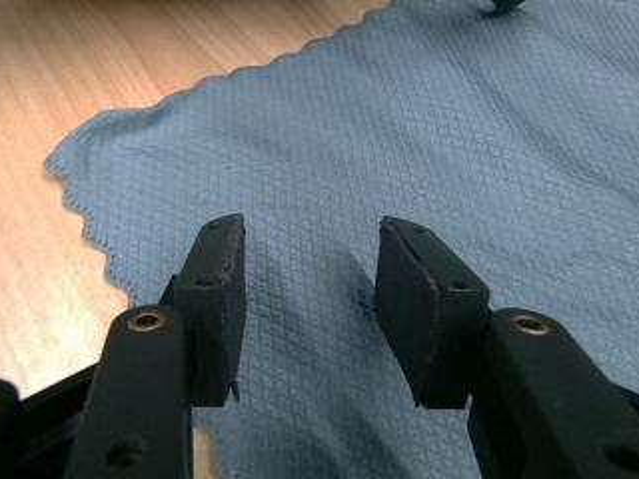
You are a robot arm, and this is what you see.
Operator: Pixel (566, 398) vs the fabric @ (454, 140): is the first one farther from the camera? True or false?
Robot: False
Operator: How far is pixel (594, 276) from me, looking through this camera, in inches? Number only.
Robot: 4.9
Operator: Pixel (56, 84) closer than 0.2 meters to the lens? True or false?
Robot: True
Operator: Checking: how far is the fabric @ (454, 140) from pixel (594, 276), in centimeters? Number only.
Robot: 5.5
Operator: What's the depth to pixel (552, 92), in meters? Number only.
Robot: 0.157
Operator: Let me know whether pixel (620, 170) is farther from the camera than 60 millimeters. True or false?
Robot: True
